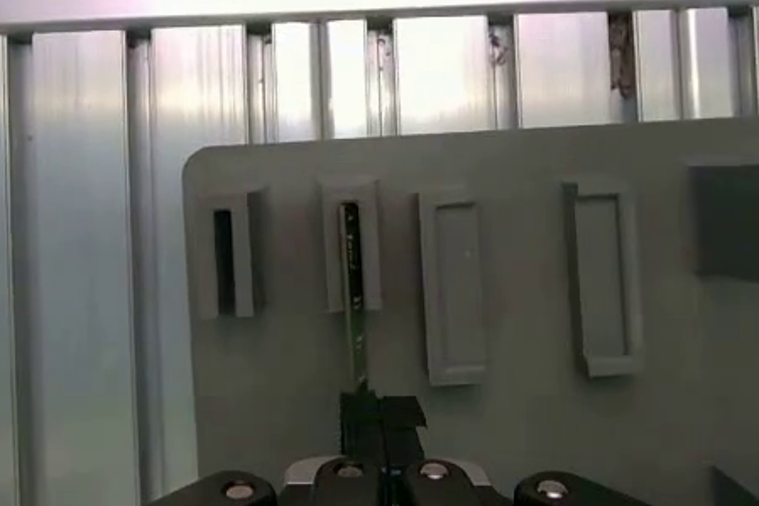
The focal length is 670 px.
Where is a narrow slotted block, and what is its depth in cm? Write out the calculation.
Location: (599, 207)
Edges: (597, 178), (610, 374)
Span in pixels = √((610 - 597)² + (374 - 178)²) = 196 px
Real span ≈ 5.8 cm
Depth = focal length · real span / span in pixels = 670 · 5.8 / 196 = 19.8 cm
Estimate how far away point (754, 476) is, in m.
0.21
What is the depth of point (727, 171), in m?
0.19
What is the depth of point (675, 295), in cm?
21.0
